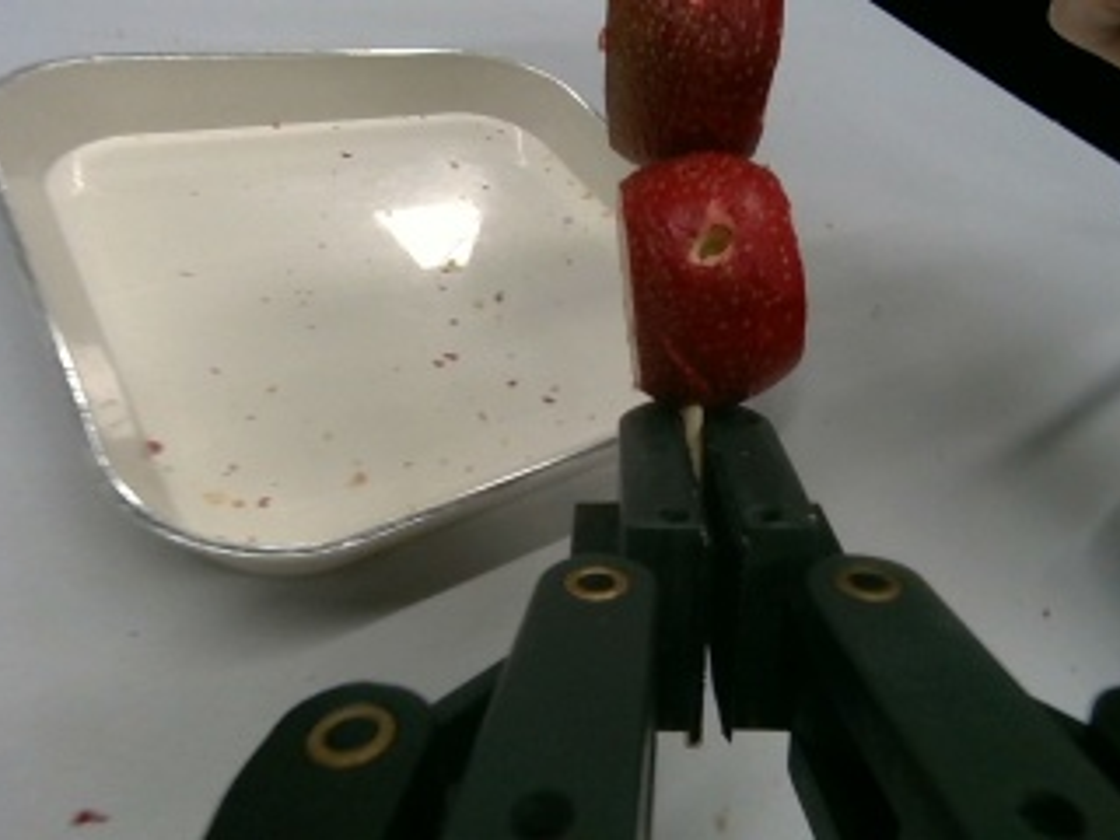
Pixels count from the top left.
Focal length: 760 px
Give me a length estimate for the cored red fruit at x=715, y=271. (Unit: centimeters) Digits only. 3.0
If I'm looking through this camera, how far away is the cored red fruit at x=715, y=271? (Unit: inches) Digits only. 3.4
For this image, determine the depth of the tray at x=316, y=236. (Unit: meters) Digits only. 0.182
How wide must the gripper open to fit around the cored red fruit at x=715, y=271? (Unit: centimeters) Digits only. 2.1
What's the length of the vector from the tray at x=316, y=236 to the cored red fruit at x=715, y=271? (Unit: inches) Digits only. 5.1
